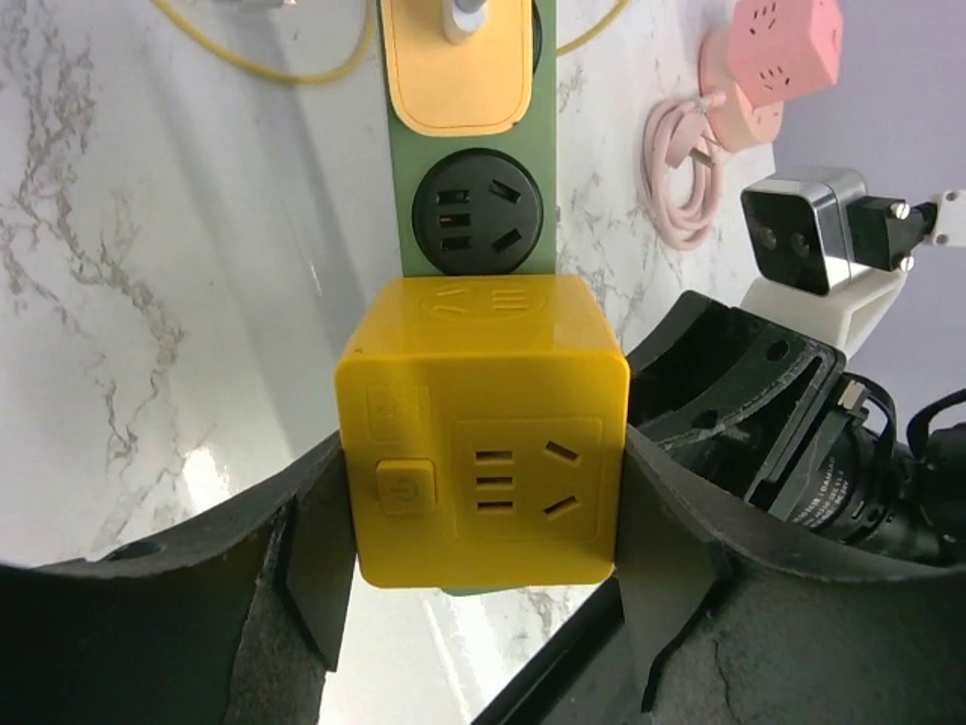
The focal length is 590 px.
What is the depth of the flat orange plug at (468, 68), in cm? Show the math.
Actual size ~ 3.5 cm
Endpoints: (387, 68), (533, 68)
Apparent size = 533 - 387 = 146 px
Depth = focal length * actual size / apparent size = 590 * 3.5 / 146 = 14.1 cm
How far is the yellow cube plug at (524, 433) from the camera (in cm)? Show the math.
Actual size ~ 5.8 cm
Endpoints: (341, 438), (625, 431)
Apparent size = sqrt((625 - 341)**2 + (438 - 431)**2) = 284 px
Depth = focal length * actual size / apparent size = 590 * 5.8 / 284 = 12.0 cm
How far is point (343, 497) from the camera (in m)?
0.12
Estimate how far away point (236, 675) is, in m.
0.07
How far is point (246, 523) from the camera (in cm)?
8.5
